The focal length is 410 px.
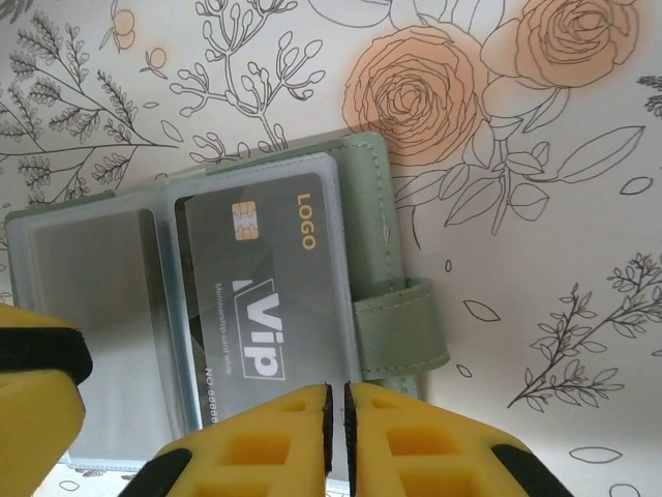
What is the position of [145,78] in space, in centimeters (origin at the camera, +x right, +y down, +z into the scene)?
(-6.6, -6.0, 14.1)

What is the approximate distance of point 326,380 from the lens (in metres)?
0.113

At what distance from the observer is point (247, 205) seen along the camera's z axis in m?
0.118

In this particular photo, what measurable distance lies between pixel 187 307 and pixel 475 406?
92 millimetres

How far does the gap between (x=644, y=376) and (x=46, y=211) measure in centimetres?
19.9

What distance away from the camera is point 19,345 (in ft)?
0.344

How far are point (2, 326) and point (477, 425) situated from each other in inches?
4.58

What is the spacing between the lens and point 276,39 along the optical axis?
123 millimetres

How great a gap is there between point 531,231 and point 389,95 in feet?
0.174

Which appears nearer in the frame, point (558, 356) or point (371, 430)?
point (371, 430)

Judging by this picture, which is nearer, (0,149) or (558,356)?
(558,356)

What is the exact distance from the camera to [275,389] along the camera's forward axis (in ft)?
0.391

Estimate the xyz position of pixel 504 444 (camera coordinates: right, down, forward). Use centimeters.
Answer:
(2.7, 3.1, 6.3)

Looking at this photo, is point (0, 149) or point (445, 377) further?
point (0, 149)

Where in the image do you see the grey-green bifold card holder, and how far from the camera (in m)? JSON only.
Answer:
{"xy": [381, 238], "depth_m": 0.113}

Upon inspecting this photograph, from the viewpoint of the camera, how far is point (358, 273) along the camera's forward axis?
0.370 feet

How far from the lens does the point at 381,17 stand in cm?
11.2

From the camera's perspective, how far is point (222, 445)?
65 millimetres
